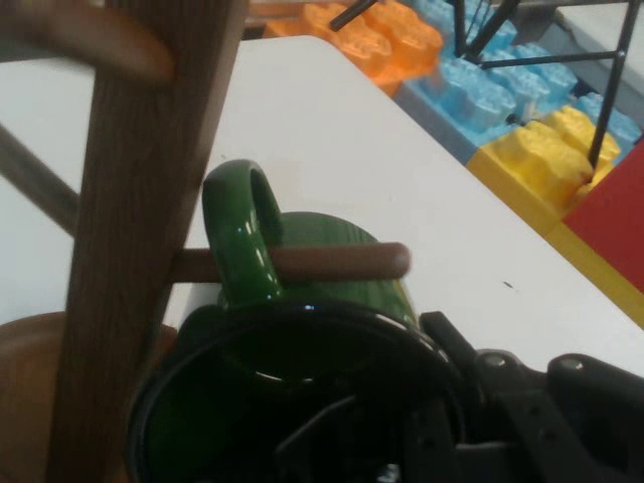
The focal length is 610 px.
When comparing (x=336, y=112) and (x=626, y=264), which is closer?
(x=336, y=112)

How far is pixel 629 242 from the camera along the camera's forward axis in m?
0.773

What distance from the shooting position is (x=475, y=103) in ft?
2.878

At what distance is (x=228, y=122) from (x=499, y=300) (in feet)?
0.854

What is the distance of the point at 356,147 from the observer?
0.548 meters

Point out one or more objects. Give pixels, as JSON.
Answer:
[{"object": "green mug", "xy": [333, 226]}, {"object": "tree trunk", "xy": [140, 201]}, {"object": "low peg", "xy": [333, 262]}]

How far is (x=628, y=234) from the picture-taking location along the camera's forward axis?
772 mm

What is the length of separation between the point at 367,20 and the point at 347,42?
118 mm

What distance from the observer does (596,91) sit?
47.93 inches

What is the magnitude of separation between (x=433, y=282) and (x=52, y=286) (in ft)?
0.883

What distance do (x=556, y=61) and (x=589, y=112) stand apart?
117 mm

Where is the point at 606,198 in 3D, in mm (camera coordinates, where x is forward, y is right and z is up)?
(777, 358, 53)

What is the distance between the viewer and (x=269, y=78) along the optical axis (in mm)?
559

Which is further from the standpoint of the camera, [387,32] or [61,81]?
[387,32]

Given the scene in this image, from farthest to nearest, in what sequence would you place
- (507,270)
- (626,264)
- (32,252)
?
(626,264) > (507,270) > (32,252)

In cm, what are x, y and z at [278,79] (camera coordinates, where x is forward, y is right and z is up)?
(56.5, -4.1, 14.9)

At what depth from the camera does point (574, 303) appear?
0.528 m

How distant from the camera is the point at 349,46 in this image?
81.8cm
